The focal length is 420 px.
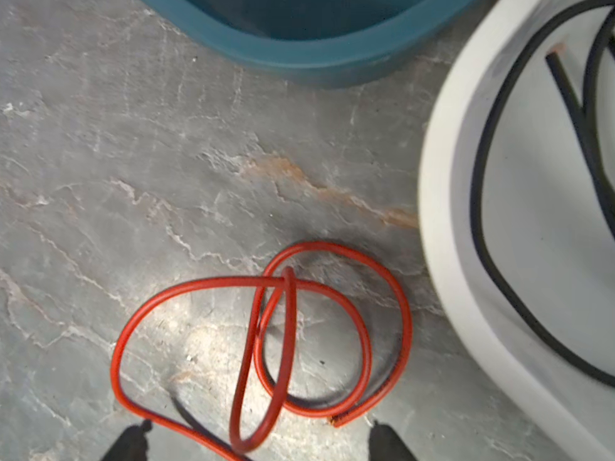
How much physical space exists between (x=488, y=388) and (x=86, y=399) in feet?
0.522

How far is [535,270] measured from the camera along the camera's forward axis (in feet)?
0.472

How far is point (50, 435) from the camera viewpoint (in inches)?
7.11

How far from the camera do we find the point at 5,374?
0.600 feet

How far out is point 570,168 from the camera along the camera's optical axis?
0.142 m

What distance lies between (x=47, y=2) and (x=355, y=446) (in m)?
0.214

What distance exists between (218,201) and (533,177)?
10.8 centimetres

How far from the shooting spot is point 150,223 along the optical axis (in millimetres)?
168

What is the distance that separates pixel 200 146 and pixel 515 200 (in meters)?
0.112

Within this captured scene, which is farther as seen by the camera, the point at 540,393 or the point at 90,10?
the point at 90,10

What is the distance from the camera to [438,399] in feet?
0.510

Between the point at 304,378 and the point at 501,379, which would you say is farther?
the point at 304,378

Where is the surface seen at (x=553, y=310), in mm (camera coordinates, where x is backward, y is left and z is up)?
(-144, -76, -23)

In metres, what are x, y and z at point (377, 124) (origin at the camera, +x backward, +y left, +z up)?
(-0.153, -0.024, 0.036)

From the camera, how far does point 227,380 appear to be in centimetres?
16.6

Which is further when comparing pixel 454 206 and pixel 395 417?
pixel 395 417

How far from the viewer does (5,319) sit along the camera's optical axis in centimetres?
18.1

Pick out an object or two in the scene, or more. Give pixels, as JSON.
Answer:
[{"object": "loose red cable", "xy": [261, 342]}]
